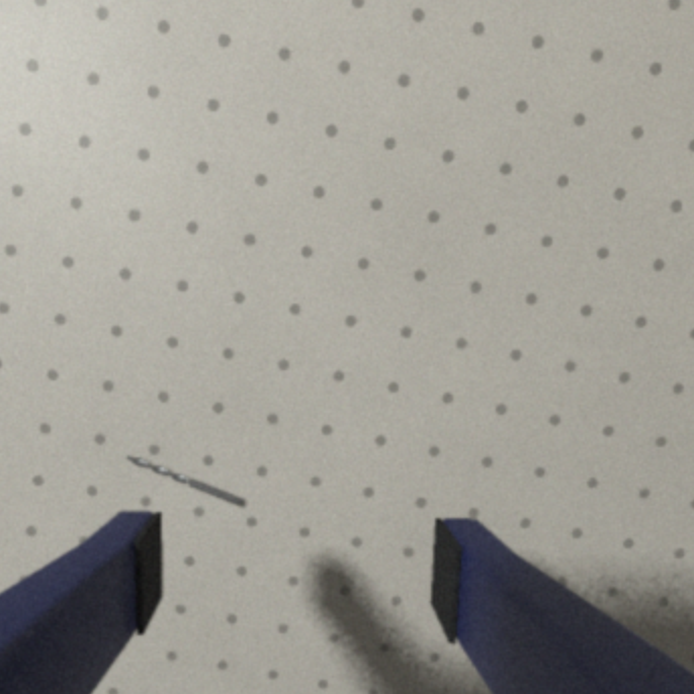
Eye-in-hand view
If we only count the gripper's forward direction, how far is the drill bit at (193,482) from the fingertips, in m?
0.080 metres
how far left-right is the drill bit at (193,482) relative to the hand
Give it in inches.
1.7 inches left
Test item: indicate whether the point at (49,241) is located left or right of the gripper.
Left
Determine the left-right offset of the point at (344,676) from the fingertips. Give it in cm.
2.1 centimetres right
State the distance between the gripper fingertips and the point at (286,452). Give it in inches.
3.3 inches
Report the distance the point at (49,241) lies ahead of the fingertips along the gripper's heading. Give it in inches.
3.1 inches
